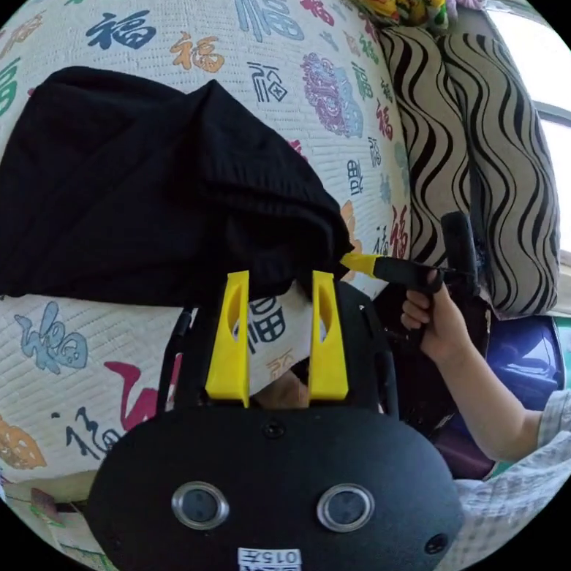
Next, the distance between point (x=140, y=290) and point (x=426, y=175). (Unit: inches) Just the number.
34.7
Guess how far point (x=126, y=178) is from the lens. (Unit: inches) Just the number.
5.5
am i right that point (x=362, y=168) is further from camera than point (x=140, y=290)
yes
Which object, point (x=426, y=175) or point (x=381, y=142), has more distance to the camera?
point (x=426, y=175)
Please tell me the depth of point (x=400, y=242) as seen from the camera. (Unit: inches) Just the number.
25.7
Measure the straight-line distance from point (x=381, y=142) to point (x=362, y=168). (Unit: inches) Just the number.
6.7
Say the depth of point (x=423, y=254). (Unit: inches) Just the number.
28.2
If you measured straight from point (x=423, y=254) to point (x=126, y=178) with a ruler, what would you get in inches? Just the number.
36.1
